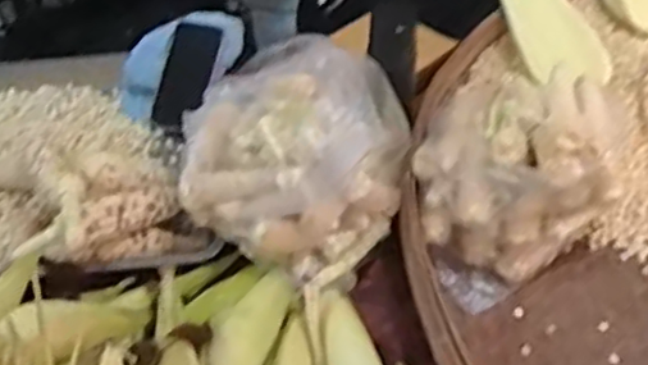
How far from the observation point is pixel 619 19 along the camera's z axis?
127.7cm

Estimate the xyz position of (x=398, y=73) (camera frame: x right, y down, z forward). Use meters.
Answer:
(0.091, -0.132, 0.963)

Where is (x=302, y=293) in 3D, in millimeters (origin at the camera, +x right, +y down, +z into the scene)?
(-24, 126, 922)

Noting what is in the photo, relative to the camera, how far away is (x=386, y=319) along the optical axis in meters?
0.976

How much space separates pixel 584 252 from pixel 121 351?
57.2 centimetres

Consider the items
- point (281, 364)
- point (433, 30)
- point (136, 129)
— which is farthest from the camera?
point (433, 30)

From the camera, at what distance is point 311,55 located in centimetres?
100.7

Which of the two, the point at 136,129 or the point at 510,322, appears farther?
the point at 136,129

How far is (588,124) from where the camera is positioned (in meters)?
0.906

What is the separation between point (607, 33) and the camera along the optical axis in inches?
50.44

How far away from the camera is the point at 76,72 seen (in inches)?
48.73

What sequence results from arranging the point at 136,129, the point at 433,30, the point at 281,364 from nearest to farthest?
the point at 281,364 < the point at 136,129 < the point at 433,30

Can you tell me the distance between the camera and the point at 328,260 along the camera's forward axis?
0.941m

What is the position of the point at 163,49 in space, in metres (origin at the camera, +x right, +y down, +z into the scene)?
(-0.239, -0.198, 1.194)

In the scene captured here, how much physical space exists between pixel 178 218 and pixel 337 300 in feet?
0.813

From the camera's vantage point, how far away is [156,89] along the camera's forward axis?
3.869 ft

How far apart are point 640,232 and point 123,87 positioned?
29.60 inches

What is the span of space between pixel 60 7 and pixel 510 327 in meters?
1.208

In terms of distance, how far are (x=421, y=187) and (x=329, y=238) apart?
138 millimetres

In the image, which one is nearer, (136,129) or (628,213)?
(628,213)

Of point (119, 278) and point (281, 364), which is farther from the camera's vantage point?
point (119, 278)

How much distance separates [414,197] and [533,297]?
7.33 inches

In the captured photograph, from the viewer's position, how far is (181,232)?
1.037 meters
